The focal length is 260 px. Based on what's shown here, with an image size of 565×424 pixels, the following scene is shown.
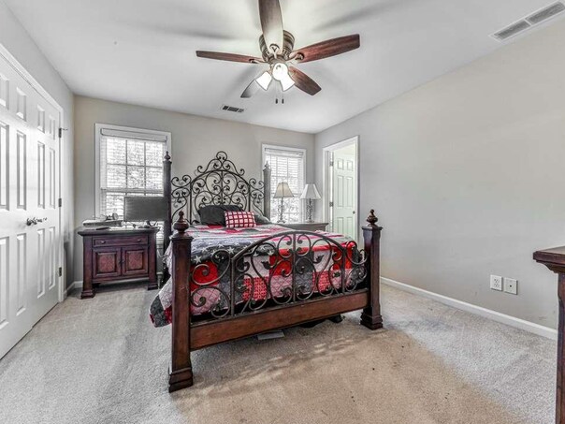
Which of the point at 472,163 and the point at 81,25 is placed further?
the point at 472,163

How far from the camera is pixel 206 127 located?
4.28 m

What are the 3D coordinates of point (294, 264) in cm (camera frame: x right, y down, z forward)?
(9, 40, 203)

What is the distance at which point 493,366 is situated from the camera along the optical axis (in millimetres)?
1836

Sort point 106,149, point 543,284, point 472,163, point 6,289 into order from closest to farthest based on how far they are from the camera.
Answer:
1. point 6,289
2. point 543,284
3. point 472,163
4. point 106,149

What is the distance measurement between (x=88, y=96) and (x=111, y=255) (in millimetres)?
2188

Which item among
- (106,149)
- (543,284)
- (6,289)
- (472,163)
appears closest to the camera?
(6,289)

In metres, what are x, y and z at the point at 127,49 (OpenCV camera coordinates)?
(-1.49, -1.56, 2.47)

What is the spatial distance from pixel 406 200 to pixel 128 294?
147 inches

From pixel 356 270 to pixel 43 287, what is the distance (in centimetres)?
300

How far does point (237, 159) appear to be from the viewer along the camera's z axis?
4.53m

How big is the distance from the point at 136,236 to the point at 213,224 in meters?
1.02

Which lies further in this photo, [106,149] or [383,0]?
[106,149]

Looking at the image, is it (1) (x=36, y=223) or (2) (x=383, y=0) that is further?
(1) (x=36, y=223)

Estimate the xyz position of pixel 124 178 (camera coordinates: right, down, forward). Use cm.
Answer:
(-230, -49, 377)

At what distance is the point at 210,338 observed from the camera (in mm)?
1694

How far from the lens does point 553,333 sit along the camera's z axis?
2.20 metres

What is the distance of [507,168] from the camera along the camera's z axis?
252 cm

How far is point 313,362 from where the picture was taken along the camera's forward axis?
1847 millimetres

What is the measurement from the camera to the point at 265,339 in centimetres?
215

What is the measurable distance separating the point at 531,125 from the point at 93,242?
4661mm

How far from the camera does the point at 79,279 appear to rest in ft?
11.4

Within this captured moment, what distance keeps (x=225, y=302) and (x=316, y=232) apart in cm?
110
